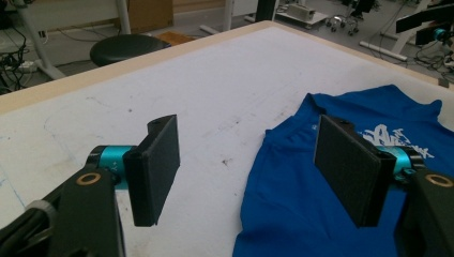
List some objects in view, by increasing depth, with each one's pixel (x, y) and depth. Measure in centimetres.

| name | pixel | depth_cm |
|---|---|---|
| blue t-shirt | [288, 208] | 23.0 |
| black round stool | [114, 49] | 96.1 |
| black office chair | [347, 19] | 289.8 |

